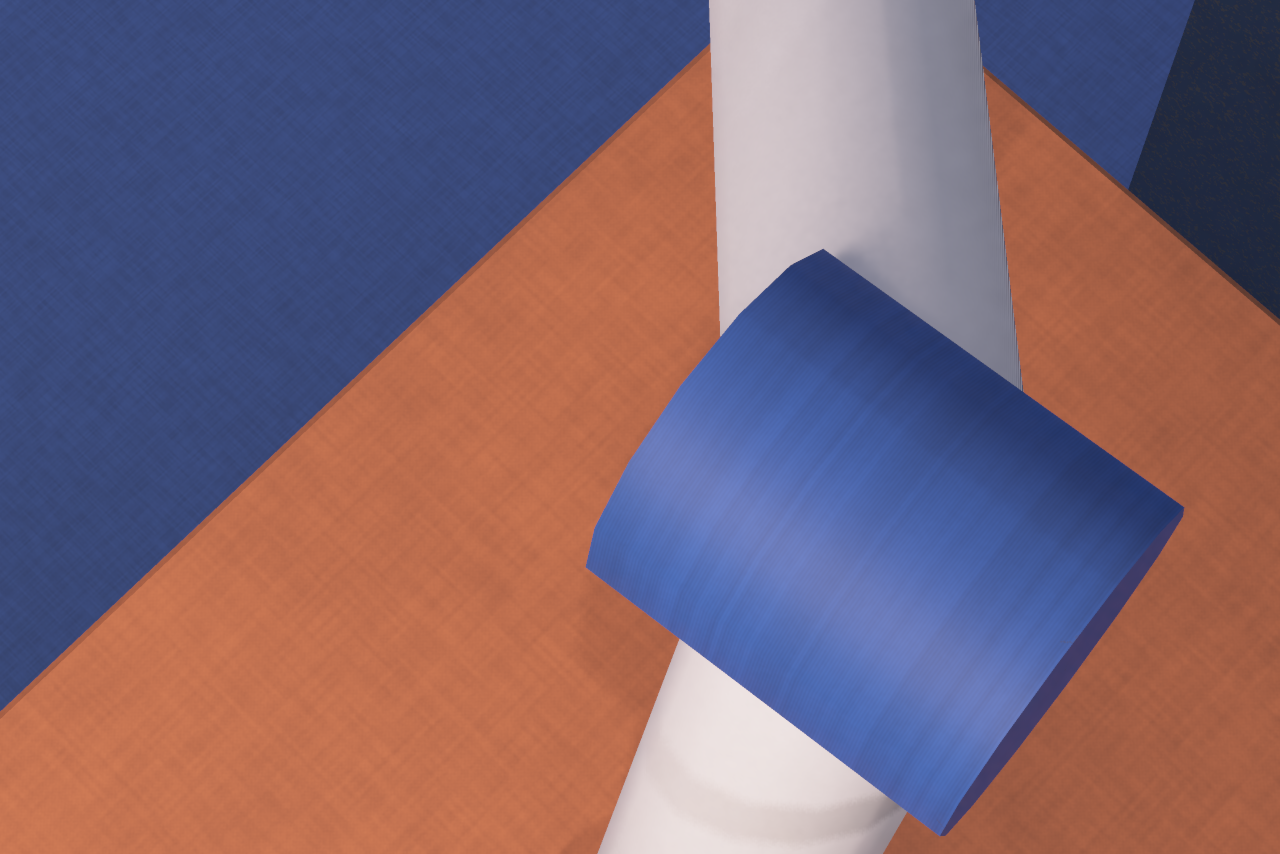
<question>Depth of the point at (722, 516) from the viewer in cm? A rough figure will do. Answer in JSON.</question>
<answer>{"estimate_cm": 36}</answer>
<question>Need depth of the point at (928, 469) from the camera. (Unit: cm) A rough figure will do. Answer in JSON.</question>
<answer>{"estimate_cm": 36}</answer>
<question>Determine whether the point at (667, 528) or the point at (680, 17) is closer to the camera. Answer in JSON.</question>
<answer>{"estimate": "point at (667, 528)"}</answer>
